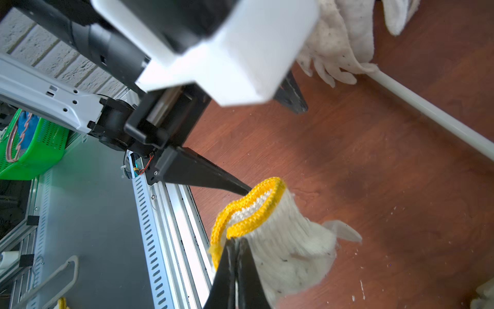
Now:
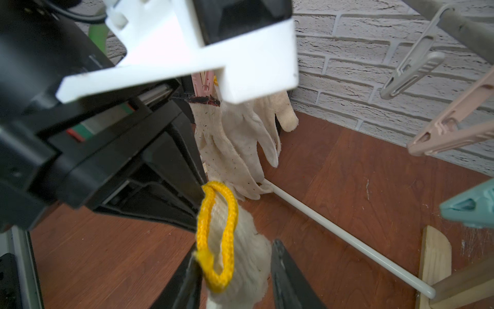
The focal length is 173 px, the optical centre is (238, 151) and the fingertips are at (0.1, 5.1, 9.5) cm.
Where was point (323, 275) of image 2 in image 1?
[414, 175]
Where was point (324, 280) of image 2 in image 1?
[414, 179]
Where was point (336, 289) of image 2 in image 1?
[428, 191]
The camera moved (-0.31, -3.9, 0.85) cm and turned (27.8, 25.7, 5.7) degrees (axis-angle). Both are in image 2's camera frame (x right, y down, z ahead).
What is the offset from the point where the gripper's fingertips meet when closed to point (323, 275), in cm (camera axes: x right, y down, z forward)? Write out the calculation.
Same point in image 1: (414, 175)
Lens distortion: small, but non-square pixels can throw off triangulation
Depth: about 27.0 cm
Right of the camera: about 13.3 cm
Down from the camera: about 18.1 cm
Offset = (right, down, depth) - fingertips = (13.3, 18.1, 27.0) - (0.1, 5.1, 9.5) = (13.2, 13.0, 17.5) cm
Would the fingertips close on that exact spot? no
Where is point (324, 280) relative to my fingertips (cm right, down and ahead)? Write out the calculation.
Same point in image 1: (414, 179)
Lens distortion: small, but non-square pixels can throw off triangulation
Depth: about 26.6 cm
Right of the camera: about 13.3 cm
Down from the camera: about 18.4 cm
Offset = (right, down, depth) - fingertips = (13.3, 18.4, 26.6) - (0.1, 5.1, 9.5) = (13.2, 13.3, 17.1) cm
Would the fingertips close on that exact spot? no
